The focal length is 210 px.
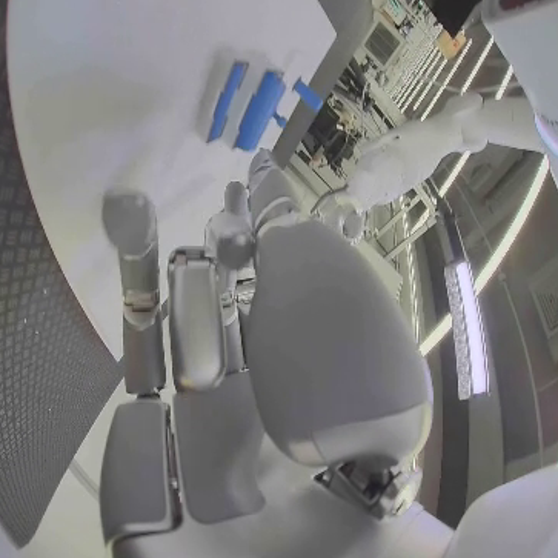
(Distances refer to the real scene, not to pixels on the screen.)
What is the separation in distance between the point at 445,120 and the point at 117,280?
1.940 feet

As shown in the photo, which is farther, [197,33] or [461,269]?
[461,269]

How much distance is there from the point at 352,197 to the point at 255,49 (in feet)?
0.987

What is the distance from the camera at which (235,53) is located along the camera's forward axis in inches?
4.04

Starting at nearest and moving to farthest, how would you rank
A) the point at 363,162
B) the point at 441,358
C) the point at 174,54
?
the point at 174,54 → the point at 363,162 → the point at 441,358

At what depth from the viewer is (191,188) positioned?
185 millimetres

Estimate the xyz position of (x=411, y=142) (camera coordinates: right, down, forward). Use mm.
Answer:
(267, -210, 322)

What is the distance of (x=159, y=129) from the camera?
3.76 inches

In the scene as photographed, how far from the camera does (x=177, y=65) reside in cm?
7.4

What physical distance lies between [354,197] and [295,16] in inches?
11.32

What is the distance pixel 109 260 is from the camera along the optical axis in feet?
0.414

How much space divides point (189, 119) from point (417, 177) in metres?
0.417

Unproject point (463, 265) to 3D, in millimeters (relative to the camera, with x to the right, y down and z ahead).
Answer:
(611, -14, 524)

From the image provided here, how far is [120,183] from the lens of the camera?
9.4 centimetres

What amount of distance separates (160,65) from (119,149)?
41mm

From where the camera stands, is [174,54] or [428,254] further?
[428,254]

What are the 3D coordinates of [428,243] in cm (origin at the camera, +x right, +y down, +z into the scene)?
(212.9, -34.1, 247.7)

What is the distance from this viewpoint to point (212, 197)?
25.1cm

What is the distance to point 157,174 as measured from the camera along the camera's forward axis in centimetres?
12.2

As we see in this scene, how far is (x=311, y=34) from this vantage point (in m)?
0.166

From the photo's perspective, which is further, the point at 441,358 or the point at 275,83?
the point at 441,358

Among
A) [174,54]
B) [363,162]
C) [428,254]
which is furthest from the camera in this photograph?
[428,254]

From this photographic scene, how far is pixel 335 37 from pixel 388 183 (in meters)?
0.234
